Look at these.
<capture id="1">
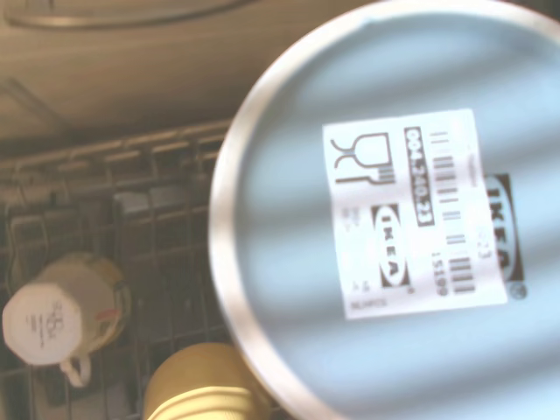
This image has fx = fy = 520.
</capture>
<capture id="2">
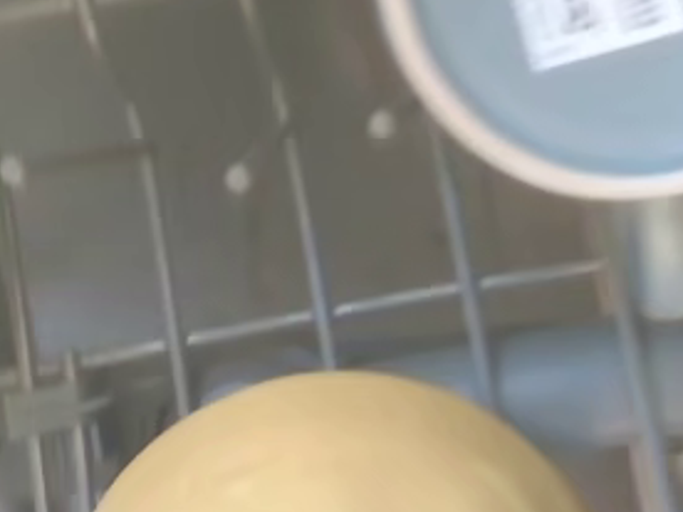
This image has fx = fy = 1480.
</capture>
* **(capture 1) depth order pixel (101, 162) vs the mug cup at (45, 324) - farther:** Pixel (101, 162).
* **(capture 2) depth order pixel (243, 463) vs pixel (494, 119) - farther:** Pixel (243, 463).
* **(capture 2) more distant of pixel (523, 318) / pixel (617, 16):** Pixel (523, 318).
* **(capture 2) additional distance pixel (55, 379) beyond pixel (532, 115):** 4.2 inches.
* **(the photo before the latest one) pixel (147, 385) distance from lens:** 18.5 inches.
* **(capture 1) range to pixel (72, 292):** 15.1 inches.
